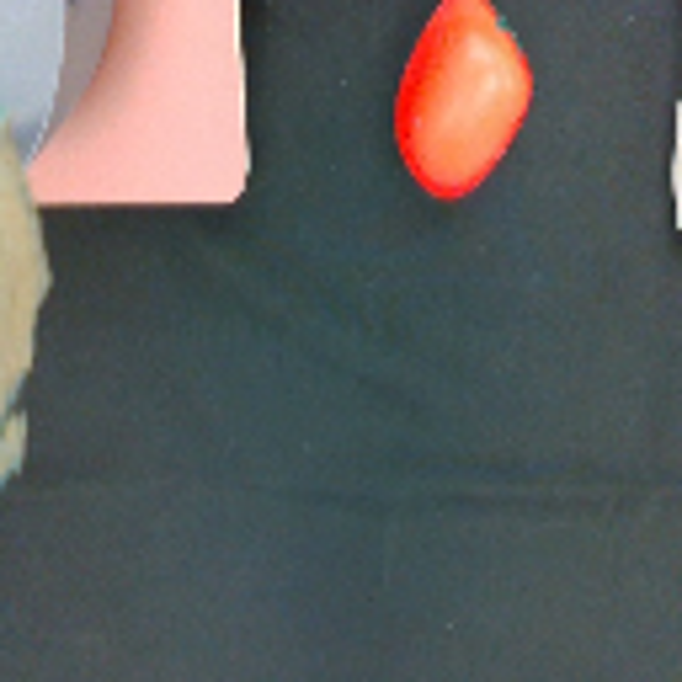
I'd like the distance from the camera to the spot at (599, 61). Use cm. Roughly is fine. Answer in JSON.
Answer: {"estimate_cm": 32}
How far from the camera would you say the spot at (402, 77) is? Use cm. Roughly is fine. Answer in JSON.
Answer: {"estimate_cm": 31}
Give a pixel on the tomato, and its distance along the optical axis in cm. Answer in JSON.
Answer: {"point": [460, 98], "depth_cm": 28}
